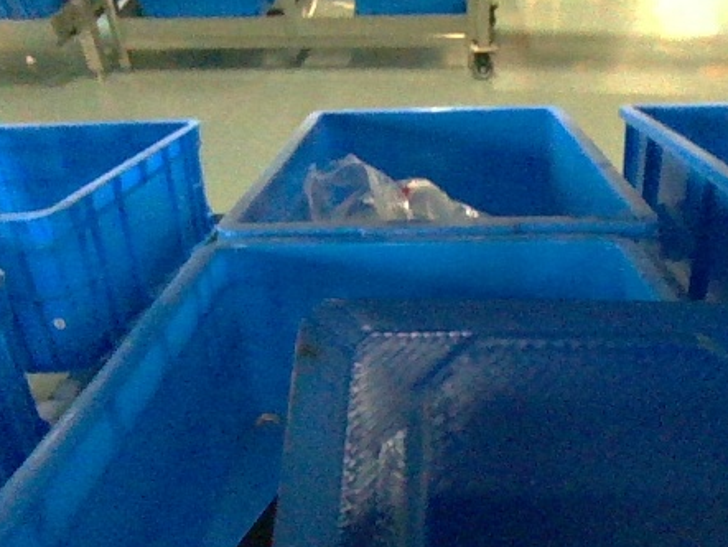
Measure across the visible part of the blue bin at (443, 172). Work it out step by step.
Real span: about 34.5 cm
Endpoints: (266, 172), (616, 172)
Span in the image = 616 - 266 = 350 px
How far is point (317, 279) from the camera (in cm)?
51.3
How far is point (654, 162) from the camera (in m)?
0.82
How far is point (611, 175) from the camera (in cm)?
62.7
